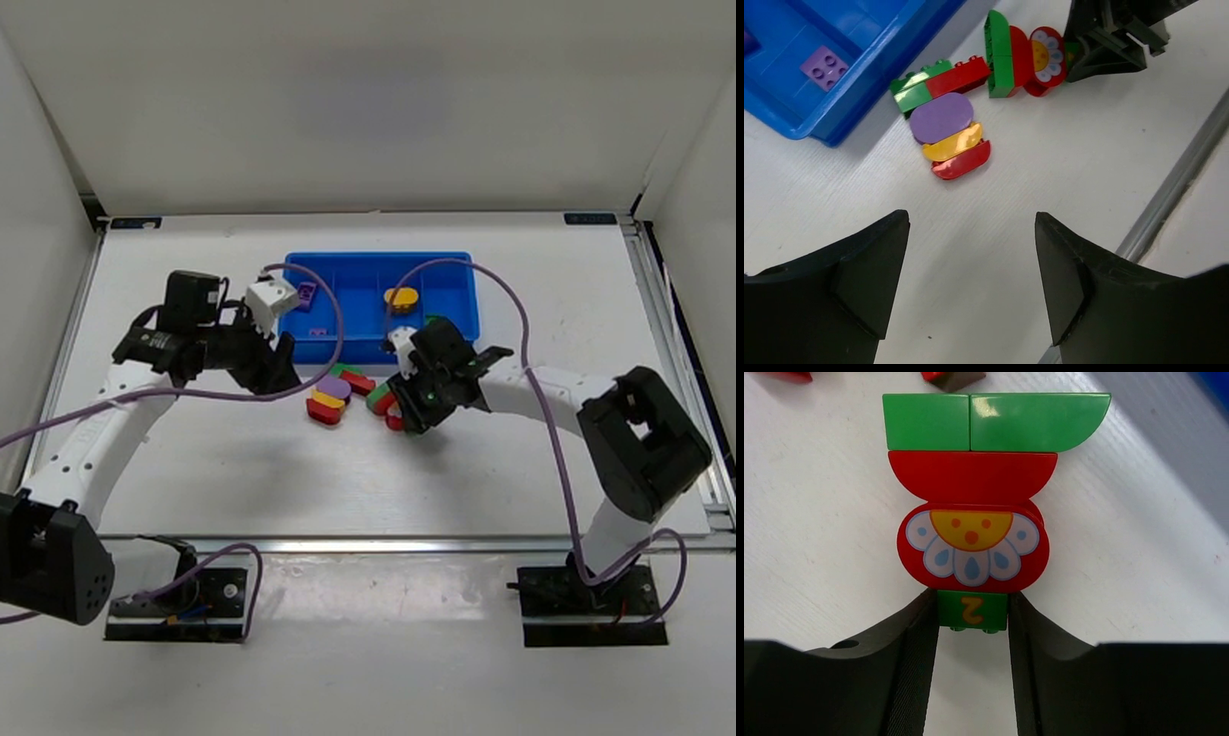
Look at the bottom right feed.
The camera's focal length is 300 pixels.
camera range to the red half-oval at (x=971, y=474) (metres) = 0.111
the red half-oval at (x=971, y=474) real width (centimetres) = 1.9
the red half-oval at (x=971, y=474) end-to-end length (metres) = 0.058
